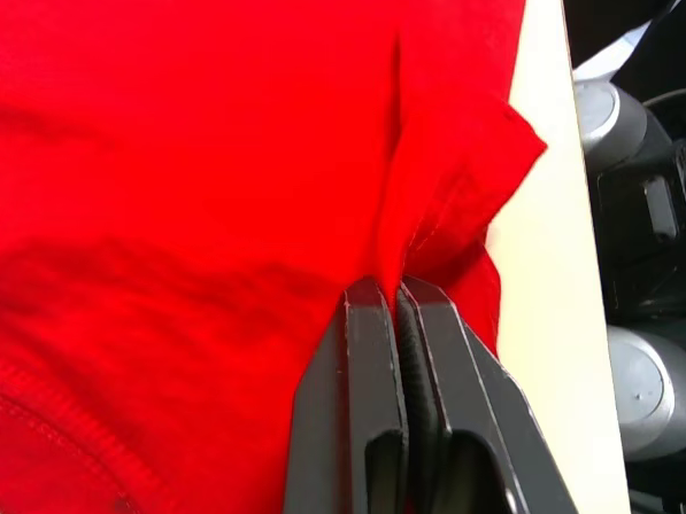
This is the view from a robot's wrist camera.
From this vantage point, how far off is the t-shirt located at x=175, y=185? Measure in centimetres. Reply in plain English.
=> Its depth is about 12.1 cm.
From this vantage point, how far off is point x=293, y=23? Measure in centimetres. Reply in plain English.
=> Its depth is about 15.5 cm.
From this vantage point, how far off is point x=201, y=240? Measure in centimetres. Reply in plain English.
=> Its depth is about 11.4 cm.
From this vantage point, how far off is point x=257, y=252? Measure in centimetres. Reply in plain English.
=> Its depth is about 11.2 cm.
From this vantage point, how far off is point x=10, y=208? Measure in centimetres. Reply in plain English.
=> Its depth is about 11.1 cm.
